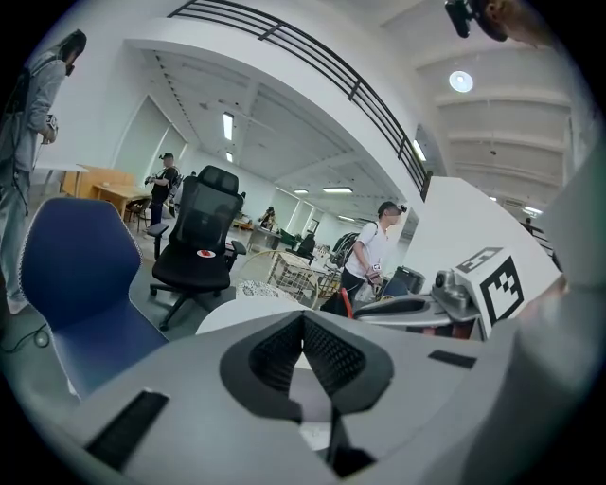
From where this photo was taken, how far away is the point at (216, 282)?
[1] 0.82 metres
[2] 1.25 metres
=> 1
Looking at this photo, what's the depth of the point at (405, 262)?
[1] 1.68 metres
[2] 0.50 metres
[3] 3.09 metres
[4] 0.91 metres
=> 3
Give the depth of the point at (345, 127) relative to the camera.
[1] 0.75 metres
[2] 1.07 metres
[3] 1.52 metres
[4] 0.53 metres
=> 3
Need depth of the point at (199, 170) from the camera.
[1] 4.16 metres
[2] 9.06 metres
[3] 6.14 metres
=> 1
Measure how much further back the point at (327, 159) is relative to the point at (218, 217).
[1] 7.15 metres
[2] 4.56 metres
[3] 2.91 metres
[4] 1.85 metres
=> 4
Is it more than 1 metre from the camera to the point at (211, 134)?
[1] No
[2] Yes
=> 2
